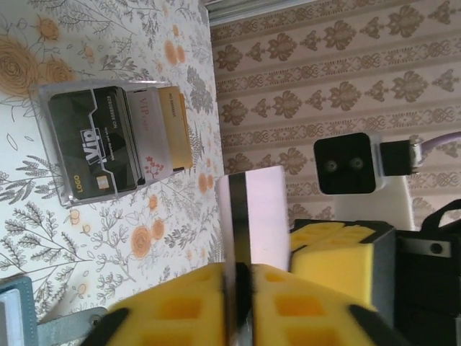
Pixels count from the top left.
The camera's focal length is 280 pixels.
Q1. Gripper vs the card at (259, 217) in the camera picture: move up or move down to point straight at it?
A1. up

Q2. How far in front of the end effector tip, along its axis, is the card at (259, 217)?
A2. 0.013 m

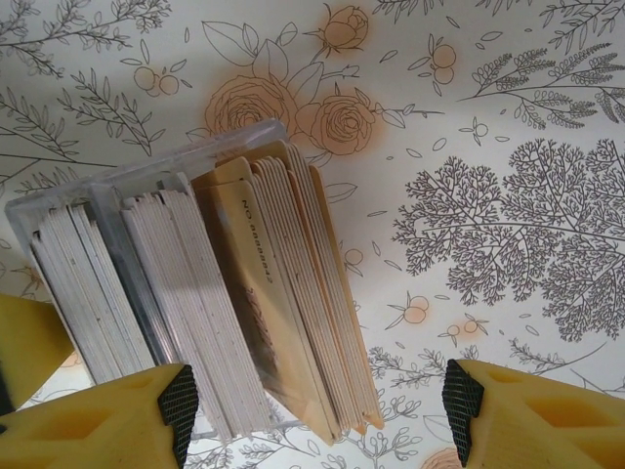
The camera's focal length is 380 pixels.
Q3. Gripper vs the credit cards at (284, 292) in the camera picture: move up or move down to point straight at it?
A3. up

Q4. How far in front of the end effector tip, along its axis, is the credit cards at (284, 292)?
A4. 0.018 m

